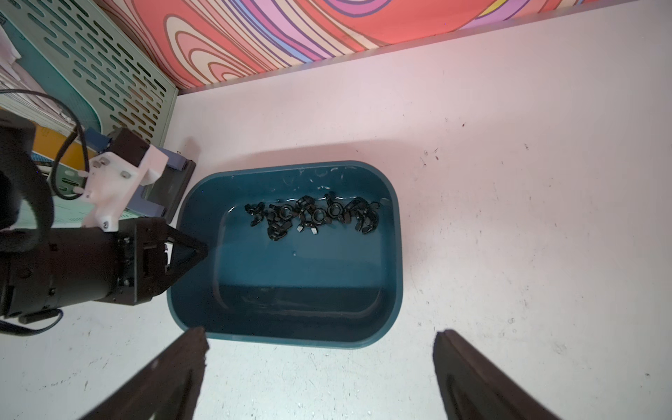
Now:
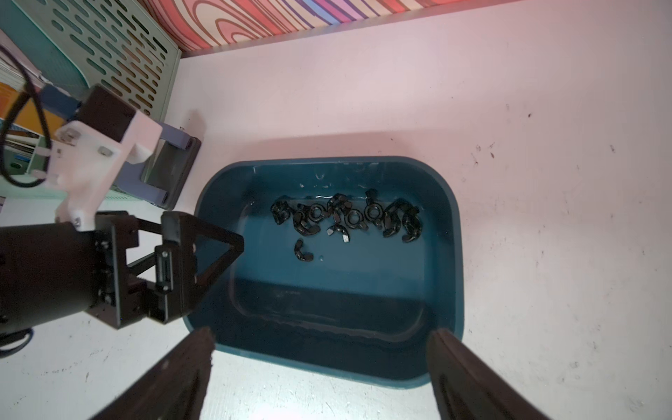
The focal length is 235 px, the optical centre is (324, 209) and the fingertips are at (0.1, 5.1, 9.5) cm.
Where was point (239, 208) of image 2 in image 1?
[220, 212]
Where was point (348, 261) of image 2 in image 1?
[317, 252]
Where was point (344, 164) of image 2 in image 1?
[308, 170]
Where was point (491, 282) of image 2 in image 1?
[442, 260]
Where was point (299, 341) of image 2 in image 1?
[276, 323]
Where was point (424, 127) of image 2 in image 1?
[382, 139]
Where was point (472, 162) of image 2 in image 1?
[421, 164]
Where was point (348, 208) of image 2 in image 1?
[313, 208]
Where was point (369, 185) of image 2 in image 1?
[331, 187]
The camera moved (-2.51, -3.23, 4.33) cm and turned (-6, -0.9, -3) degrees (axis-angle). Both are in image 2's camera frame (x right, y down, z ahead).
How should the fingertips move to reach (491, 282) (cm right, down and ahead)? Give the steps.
Same point in image 1: (442, 260)
Lens distortion: small
Without the rotation = (442, 260) rotated by (6, 0.9, 3) degrees = (442, 241)
Shift in x = 442 − 491 = -49 px
Pixels from centre = 442 − 324 = 118 px
Depth = (focal length × move right − pixels from centre × move ahead) ÷ shift = (235 × (-2.51) − 118 × 4.33) ÷ (-49) = (-589.85 − 510.94) ÷ (-49) = -1100.79 ÷ (-49) = 22.5 cm
Right of the camera ≈ 16.0 cm
Down from the camera ≈ 6.5 cm
Offset = (right, down, depth) − fingertips = (16.0, 6.5, 22.5) − (0.1, 5.1, 9.5) = (15.9, 1.4, 13.0) cm
Would closing now pinch that exact spot? no
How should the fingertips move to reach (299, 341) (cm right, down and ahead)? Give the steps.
Same point in image 1: (276, 323)
Lens distortion: small
Without the rotation = (276, 323) rotated by (6, 0.9, 3) degrees = (277, 291)
Shift in y = 291 − 341 = -50 px
Pixels from centre = 291 − 209 = 82 px
Depth = (focal length × move down − pixels from centre × move ahead) ÷ shift = (235 × (-3.23) − 82 × 4.33) ÷ (-50) = (-759.05 − 355.06) ÷ (-50) = -1114.11 ÷ (-50) = 22.3 cm
Right of the camera ≈ -2.4 cm
Down from the camera ≈ 11.7 cm
Offset = (right, down, depth) − fingertips = (-2.4, 11.7, 22.3) − (0.1, 5.1, 9.5) = (-2.5, 6.6, 12.8) cm
Would closing now pinch that exact spot? no
